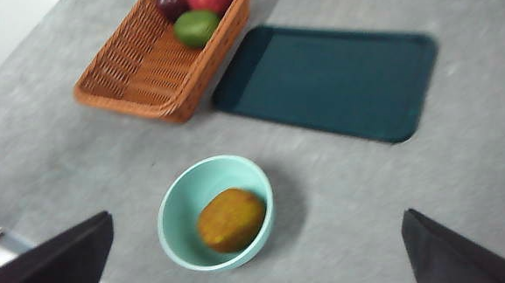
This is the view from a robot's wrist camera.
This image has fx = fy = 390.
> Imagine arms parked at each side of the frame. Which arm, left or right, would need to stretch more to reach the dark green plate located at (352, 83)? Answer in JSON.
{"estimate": "left"}
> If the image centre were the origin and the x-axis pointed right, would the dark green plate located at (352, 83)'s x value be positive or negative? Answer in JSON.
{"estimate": "positive"}
